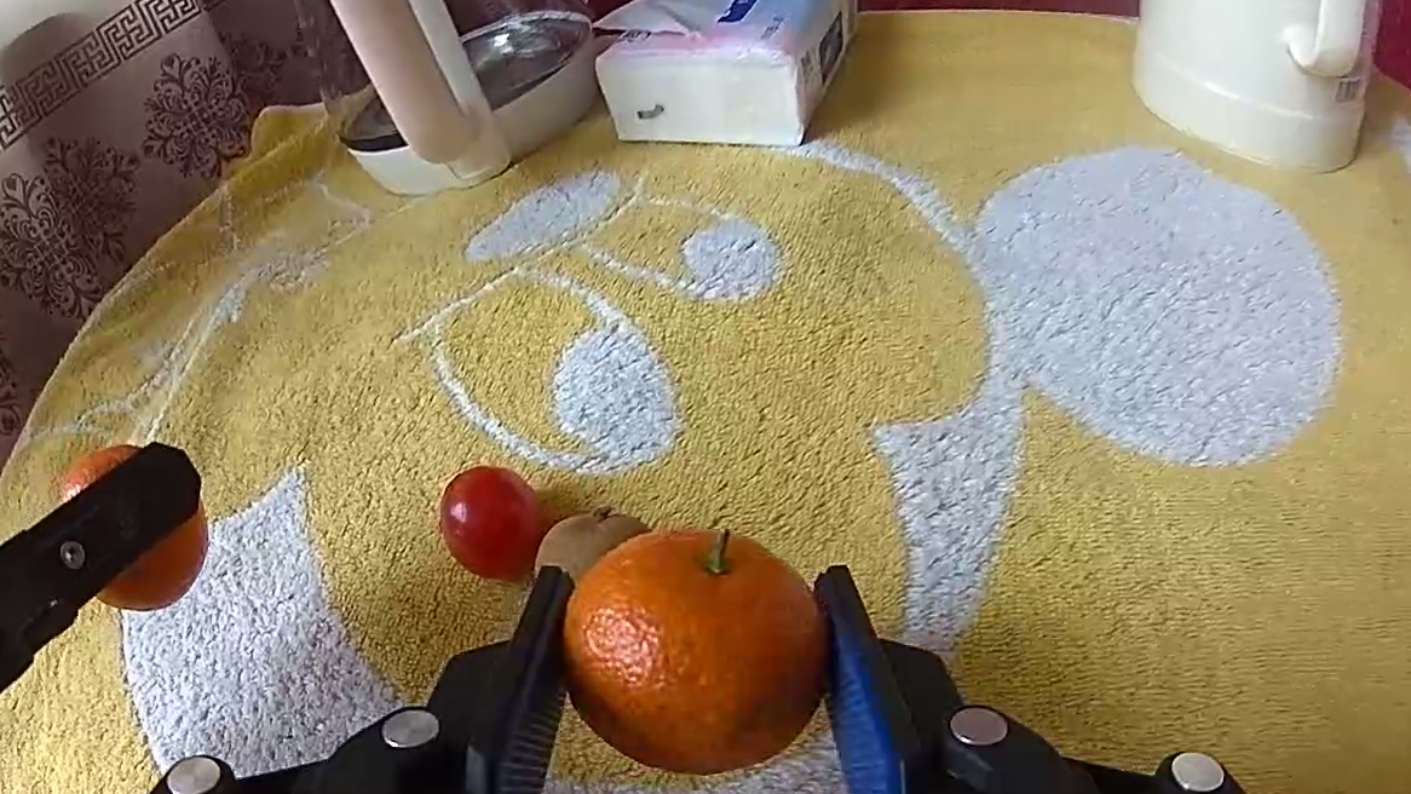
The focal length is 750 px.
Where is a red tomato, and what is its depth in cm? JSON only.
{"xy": [490, 513], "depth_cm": 17.6}
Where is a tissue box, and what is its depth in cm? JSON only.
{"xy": [732, 49], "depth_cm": 28.0}
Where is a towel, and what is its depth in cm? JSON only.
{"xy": [1163, 431], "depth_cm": 16.8}
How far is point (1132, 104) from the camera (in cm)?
27.8
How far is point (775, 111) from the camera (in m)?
0.292
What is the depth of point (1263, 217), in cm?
20.7
